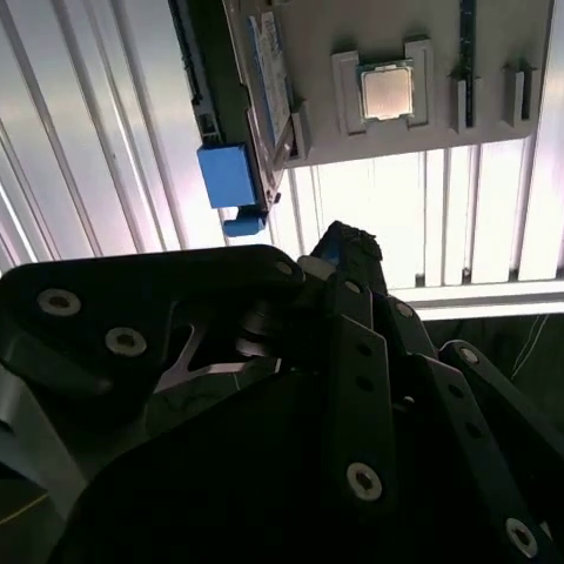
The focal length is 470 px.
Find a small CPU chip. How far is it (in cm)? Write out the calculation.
Pixel: (384, 82)
Edges: (385, 64), (390, 118)
Apparent size = sqrt((390 - 385)**2 + (118 - 64)**2) = 54 px
Real size ~ 3.4 cm
Depth = focal length * real size / apparent size = 470 * 3.4 / 54 = 29.6 cm
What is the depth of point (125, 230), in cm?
39.8
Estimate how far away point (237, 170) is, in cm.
19.8
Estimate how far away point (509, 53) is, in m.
0.305
